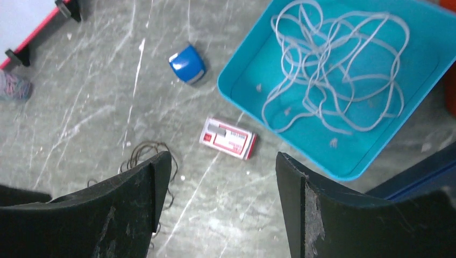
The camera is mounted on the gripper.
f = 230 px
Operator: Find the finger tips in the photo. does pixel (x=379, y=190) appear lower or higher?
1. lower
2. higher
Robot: 1
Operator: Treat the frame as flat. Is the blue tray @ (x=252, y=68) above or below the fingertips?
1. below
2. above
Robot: 2
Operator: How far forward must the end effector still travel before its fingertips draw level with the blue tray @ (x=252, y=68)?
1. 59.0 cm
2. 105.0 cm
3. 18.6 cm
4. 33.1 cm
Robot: 3
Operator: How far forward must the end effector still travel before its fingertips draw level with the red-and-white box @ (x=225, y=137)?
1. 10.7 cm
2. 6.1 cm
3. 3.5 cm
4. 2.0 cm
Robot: 1
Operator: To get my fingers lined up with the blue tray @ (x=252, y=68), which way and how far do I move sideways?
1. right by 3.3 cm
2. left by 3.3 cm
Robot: 1
